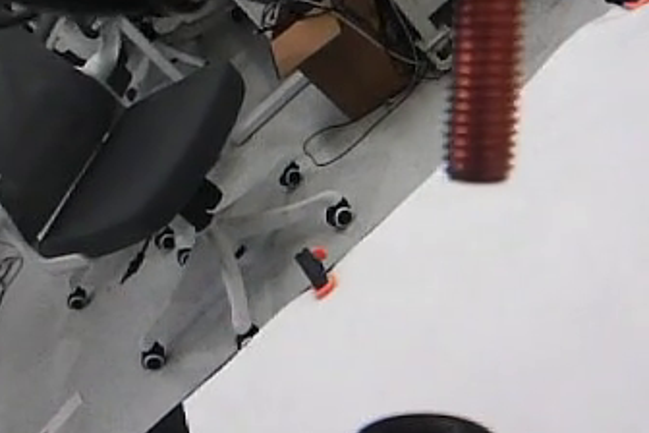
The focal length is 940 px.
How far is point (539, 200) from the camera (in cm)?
58.6
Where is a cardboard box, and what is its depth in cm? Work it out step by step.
Location: (356, 74)
Endpoints: (316, 9), (372, 108)
Apparent size = sqrt((372 - 316)^2 + (108 - 9)^2) = 114 px
True size ≈ 30.7 cm
Distance from the camera = focal length * true size / apparent size = 940 * 30.7 / 114 = 253.1 cm
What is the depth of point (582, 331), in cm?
49.0
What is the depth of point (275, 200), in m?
2.73
